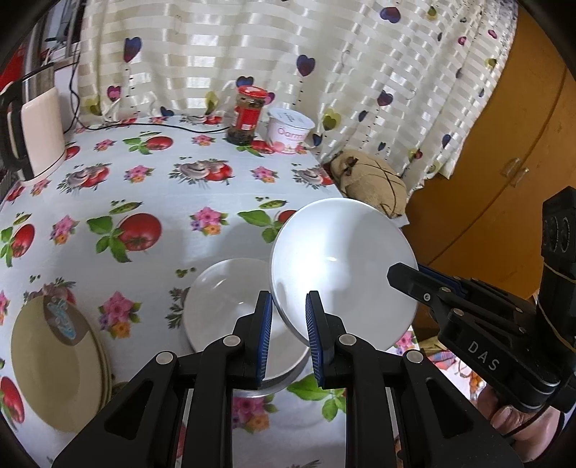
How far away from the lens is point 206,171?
37.7cm

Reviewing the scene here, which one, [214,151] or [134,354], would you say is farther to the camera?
[214,151]

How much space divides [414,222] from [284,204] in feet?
2.701

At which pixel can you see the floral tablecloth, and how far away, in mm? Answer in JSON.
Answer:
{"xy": [161, 193], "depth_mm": 309}

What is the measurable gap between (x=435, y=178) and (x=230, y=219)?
92.1cm

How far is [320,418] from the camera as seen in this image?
0.189 metres

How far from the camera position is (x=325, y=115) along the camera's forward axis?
2.029 ft

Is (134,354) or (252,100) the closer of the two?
(134,354)

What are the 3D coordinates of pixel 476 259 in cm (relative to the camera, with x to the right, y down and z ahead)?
(77.7, 7.3, 65.3)

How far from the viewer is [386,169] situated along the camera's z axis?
72.4 cm

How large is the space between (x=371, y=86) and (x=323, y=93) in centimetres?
18.0

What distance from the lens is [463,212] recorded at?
0.701 m

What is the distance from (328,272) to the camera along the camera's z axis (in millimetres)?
180

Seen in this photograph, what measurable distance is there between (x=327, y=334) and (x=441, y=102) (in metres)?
0.933

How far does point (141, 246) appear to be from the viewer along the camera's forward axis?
0.809 ft

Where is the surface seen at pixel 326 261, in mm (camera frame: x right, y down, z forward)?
(33, 16, 180)

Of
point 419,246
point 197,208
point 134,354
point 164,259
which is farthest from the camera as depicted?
point 419,246

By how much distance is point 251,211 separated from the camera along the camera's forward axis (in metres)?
0.348
